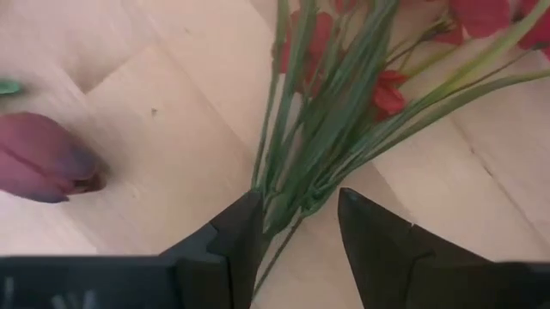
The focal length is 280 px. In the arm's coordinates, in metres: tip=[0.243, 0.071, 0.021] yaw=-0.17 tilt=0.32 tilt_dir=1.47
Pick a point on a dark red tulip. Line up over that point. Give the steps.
Dark red tulip: at (48, 166)
Spot straight below the gripper: (298, 190)
Error right in the image ≈ -0.098 m
Error up in the image ≈ 0.013 m
Image right, in the arm's axes = (cos(yaw), sin(yaw)) = (cos(-0.17), sin(-0.17)) = (0.986, -0.169)
Image up, in the arm's axes = (-sin(yaw), cos(yaw)) = (0.169, 0.986)
Move = error right · image right + error up · image up = -0.098 · (0.986, -0.169) + 0.013 · (0.169, 0.986) = (-0.094, 0.029) m
Target = tip + move = (0.243, 0.071) + (-0.094, 0.029) = (0.149, 0.100) m
Distance to move = √((-0.094)² + 0.029²) = 0.098 m
Lined up to begin with (within 0.02 m)? 0.098 ≥ 0.02, so no
